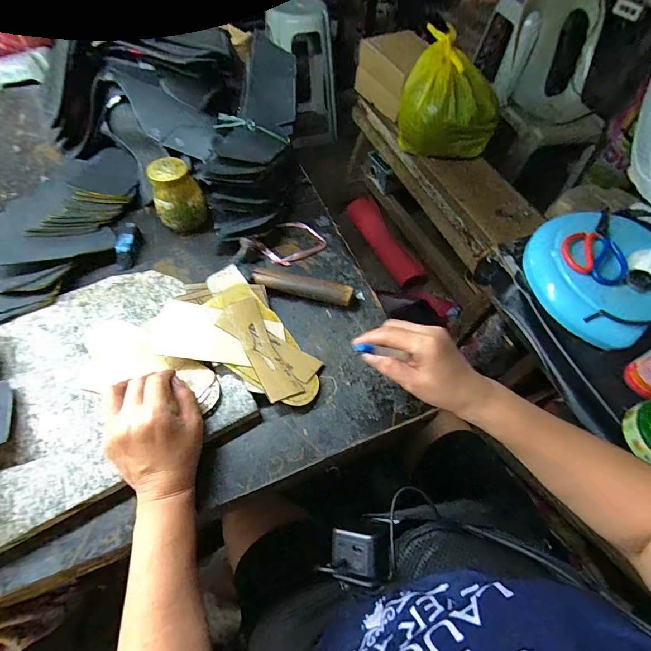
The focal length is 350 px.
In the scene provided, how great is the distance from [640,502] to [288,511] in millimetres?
477

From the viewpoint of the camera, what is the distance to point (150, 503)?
318 mm

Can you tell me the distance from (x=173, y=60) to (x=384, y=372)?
604 millimetres

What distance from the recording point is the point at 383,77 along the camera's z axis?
1.166 meters

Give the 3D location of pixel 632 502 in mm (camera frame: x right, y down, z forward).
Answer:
(253, 146, 286)

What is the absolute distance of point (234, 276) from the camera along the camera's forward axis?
466 mm

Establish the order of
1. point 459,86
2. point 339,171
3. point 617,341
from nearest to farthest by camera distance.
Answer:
1. point 617,341
2. point 459,86
3. point 339,171

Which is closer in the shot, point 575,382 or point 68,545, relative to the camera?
point 68,545

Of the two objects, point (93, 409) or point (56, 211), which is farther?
point (56, 211)

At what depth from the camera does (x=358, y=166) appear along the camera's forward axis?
1497mm

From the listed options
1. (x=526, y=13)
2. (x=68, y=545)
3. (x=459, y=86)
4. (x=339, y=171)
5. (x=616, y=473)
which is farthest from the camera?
(x=339, y=171)

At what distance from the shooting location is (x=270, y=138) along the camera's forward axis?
559 mm

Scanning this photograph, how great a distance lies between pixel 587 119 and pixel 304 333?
6.005 feet

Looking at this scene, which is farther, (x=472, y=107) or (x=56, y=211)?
(x=472, y=107)

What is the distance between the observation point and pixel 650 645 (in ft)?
0.615

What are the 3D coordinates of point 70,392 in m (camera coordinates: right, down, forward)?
(-0.286, 0.075, 0.389)

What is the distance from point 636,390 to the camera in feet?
1.675

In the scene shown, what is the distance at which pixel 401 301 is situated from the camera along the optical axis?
1.158 m

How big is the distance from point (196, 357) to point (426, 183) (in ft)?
3.115

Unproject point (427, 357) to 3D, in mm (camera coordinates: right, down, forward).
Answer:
(94, 29, 320)

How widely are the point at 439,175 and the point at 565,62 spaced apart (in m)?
1.221

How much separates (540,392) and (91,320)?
1.001 m

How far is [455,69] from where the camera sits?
38.01 inches
